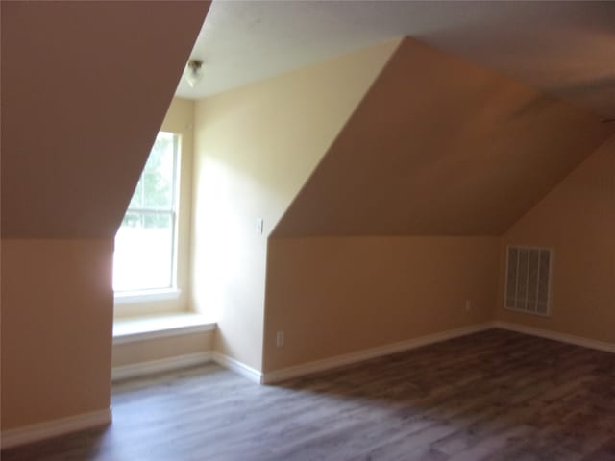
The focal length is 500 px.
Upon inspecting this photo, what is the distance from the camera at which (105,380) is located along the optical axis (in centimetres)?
302

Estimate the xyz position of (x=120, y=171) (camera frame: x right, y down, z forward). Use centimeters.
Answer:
(-98, -31, 264)

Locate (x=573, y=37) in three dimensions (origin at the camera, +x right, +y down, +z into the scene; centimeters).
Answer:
(144, -104, 273)

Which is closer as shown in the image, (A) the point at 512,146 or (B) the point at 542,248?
(A) the point at 512,146

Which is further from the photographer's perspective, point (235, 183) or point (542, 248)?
point (542, 248)

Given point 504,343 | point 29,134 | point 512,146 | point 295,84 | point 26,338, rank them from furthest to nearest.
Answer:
point 504,343
point 512,146
point 295,84
point 26,338
point 29,134

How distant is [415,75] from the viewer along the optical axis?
3066 millimetres

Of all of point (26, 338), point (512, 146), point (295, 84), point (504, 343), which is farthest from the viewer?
point (504, 343)

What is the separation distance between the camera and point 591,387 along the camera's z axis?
3990 mm

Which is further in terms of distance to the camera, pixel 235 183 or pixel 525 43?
pixel 235 183

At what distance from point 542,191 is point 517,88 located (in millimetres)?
2215

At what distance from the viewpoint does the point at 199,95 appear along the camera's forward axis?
170 inches

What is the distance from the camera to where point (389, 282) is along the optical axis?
4.72m

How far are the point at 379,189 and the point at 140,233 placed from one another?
209 cm

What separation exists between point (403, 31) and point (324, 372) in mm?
2643

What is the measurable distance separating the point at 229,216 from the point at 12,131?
2038mm

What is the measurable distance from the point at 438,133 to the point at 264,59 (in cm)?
136

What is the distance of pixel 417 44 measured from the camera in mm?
2887

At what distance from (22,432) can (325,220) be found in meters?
2.35

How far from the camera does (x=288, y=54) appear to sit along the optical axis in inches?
124

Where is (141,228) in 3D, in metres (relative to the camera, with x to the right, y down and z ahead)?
(-1.44, -0.02, 4.39)

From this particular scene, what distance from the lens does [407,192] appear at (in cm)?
416

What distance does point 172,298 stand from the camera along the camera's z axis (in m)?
4.51
